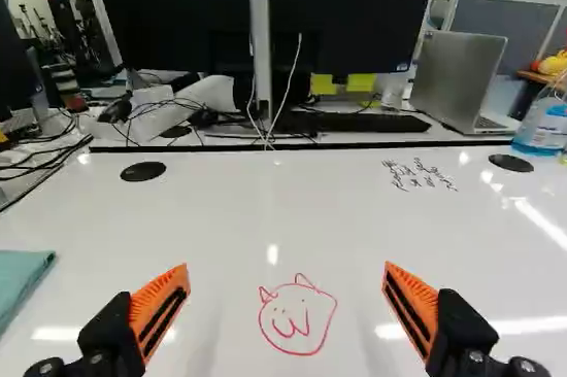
Query: Cutting the print down the middle and keeping only the right piece, would you still have most of the laptop?
Result: Yes
Query: If the image were displayed upside down on a monitor, which of the laptop or the red cat-face drawing would a viewer see further down the screen?
Result: The laptop
Query: Turning the photo upside down by flipping it top to bottom, on which side would the laptop appear, left or right?
Result: Right
Query: Is it correct to say that the red cat-face drawing sits farther from the camera than the laptop?
Result: No
Query: Would the red cat-face drawing take up less of the picture if it were relocated to the laptop's position?
Result: Yes
